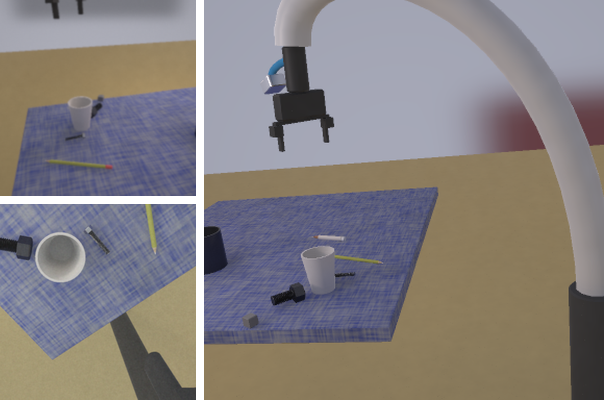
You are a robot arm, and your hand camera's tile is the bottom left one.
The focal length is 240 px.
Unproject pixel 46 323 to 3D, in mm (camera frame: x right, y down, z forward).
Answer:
(-94, 40, 428)

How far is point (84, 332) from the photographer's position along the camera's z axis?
1.458 feet

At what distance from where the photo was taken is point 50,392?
1397 millimetres

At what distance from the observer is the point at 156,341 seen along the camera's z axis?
133.5 cm

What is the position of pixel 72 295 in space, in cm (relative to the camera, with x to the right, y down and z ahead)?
(-4.5, -1.2, 41.3)

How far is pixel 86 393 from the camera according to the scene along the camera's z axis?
1427mm

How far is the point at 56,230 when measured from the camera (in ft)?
1.211

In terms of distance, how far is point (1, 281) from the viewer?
387 mm

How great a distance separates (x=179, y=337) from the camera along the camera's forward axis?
1.344 metres

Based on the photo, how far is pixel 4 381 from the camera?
1329 mm

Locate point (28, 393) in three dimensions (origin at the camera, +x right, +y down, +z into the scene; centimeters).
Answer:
(-41.7, 55.0, 138.1)

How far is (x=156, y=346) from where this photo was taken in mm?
1348
